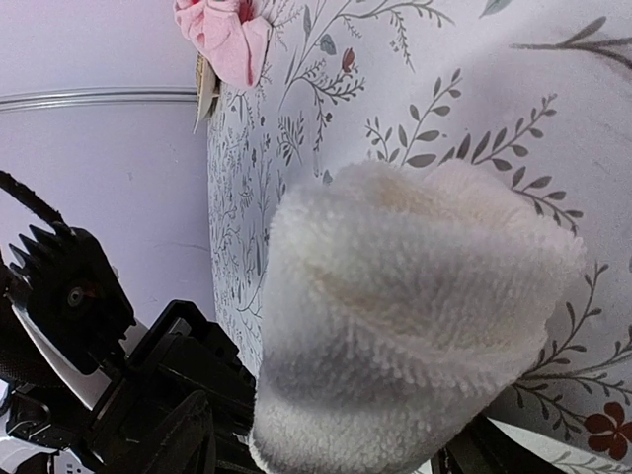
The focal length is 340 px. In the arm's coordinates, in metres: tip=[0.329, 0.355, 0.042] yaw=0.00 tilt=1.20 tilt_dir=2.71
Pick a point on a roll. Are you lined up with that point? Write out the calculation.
Roll: pixel (415, 316)
Going straight down, the gripper lands at: (413, 380)
Offset right in the image ≈ 0.041 m
Offset up in the image ≈ 0.039 m
Image right, in the arm's axes = (cos(yaw), sin(yaw)) = (cos(0.00), sin(0.00)) = (1.000, 0.000)
Image up, in the arm's axes = (-sin(yaw), cos(yaw)) = (0.000, 1.000)
Move = offset right × image right + offset up × image up = 0.041 × (1.000, 0.000) + 0.039 × (0.000, 1.000) = (0.041, 0.039) m
Target = tip + move = (0.329, 0.355) + (0.041, 0.039) = (0.370, 0.394) m
Length of the move = √(0.041² + 0.039²) = 0.057 m
Lined up (within 0.02 m)? 0.057 ≥ 0.02, so no
